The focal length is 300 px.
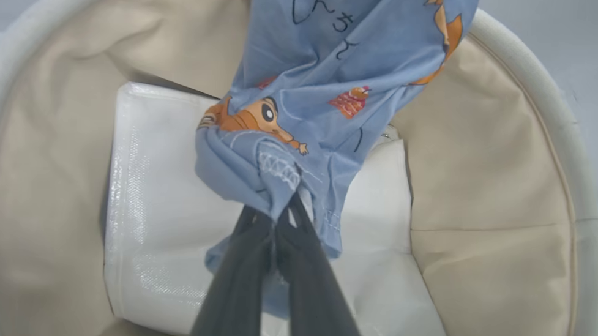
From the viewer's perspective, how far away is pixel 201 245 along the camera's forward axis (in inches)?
9.40

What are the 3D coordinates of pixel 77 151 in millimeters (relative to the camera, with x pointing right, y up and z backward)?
(-141, 10, -184)

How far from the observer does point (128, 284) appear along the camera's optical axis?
204mm

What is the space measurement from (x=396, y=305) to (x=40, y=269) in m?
0.234

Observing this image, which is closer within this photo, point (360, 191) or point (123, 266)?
point (123, 266)

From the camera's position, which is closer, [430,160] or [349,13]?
[349,13]

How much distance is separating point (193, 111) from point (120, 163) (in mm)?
67

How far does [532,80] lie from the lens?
0.160 metres

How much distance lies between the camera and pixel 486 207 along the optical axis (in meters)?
0.205

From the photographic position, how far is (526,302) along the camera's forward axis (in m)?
0.176

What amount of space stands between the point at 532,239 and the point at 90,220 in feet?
0.905

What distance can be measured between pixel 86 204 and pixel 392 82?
0.199m

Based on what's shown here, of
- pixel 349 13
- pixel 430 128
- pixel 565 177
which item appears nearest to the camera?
pixel 349 13

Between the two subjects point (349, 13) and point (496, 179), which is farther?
point (496, 179)

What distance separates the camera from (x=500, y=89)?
17.2cm

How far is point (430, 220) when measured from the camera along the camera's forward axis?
0.780 feet

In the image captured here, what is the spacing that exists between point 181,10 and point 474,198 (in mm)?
221

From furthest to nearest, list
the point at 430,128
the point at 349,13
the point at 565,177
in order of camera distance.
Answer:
1. the point at 430,128
2. the point at 565,177
3. the point at 349,13

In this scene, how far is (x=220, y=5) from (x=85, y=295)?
7.67 inches

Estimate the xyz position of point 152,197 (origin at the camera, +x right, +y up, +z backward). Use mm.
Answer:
(-109, -23, -221)

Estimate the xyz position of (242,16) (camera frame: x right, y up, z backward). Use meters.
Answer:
(-0.034, 0.092, -0.178)

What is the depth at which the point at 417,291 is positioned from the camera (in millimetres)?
234

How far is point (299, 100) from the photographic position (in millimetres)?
114
